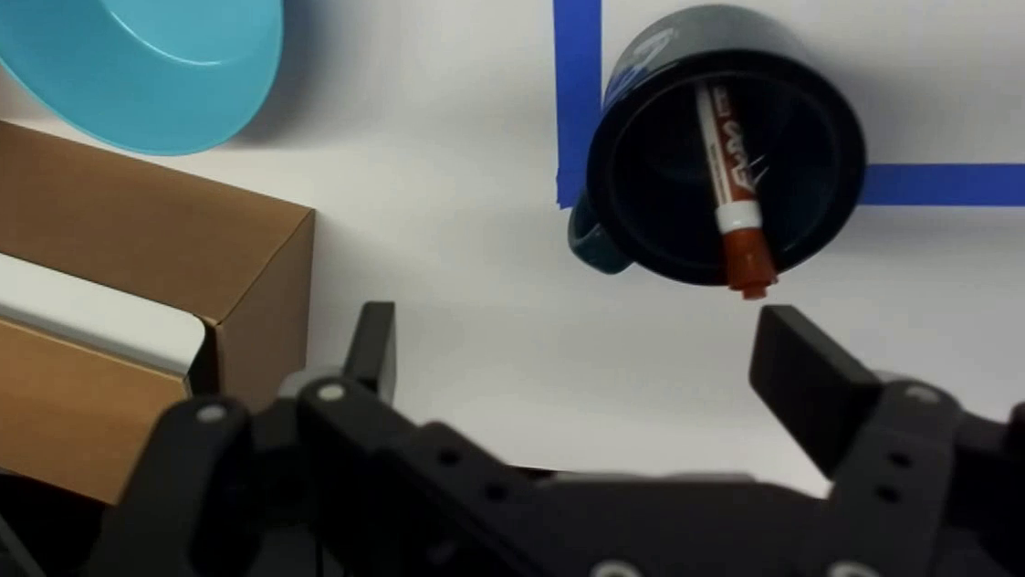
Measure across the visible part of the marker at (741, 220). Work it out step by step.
Actual size ~ 9.3 cm
Edges: (718, 86), (755, 299)
Apparent size = sqrt((755 - 718)**2 + (299 - 86)**2) = 216 px
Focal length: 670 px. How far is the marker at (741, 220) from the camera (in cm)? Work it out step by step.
Depth = focal length * actual size / apparent size = 670 * 9.3 / 216 = 28.8 cm
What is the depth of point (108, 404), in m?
0.352
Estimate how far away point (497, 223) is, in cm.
41.1
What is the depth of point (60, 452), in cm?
41.6
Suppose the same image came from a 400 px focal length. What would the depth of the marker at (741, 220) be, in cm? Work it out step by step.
Depth = focal length * actual size / apparent size = 400 * 9.3 / 216 = 17.2 cm
